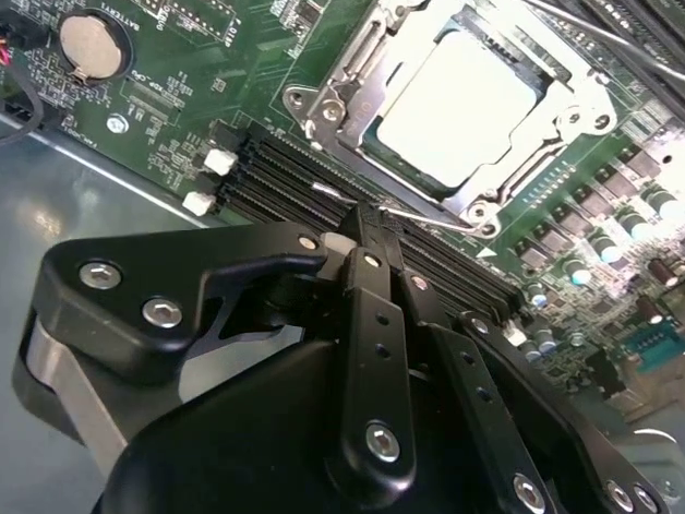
Tell me the distance from the viewpoint to point <437, 476>.
[1] 7 centimeters
[2] 14 centimeters
Answer: [1]
How far into the scene is the cpu cover seen at <351, 76>, counting from the camera?
[1] 14 centimeters
[2] 8 centimeters
Answer: [1]
How far apart, point to point, are point <437, 476> and the cpu cover seen at <351, 76>?
[1] 12 centimeters
[2] 19 centimeters
Answer: [1]
Figure out whether point <255, 44> or point <397, 420> is nearer the camera.
[1] point <255, 44>
[2] point <397, 420>
Answer: [2]
Depth-wise, which is further back, point <515, 386> or point <181, 81>?
[1] point <515, 386>
[2] point <181, 81>
Answer: [2]
Say whether point <203, 72> sits closer to the lens than point <351, 383> does.
[1] Yes
[2] No
Answer: [2]
Estimate, in the real 3D scene, the distance from point <351, 383> to point <515, 386>.
[1] 3 centimeters
[2] 5 centimeters
Answer: [2]
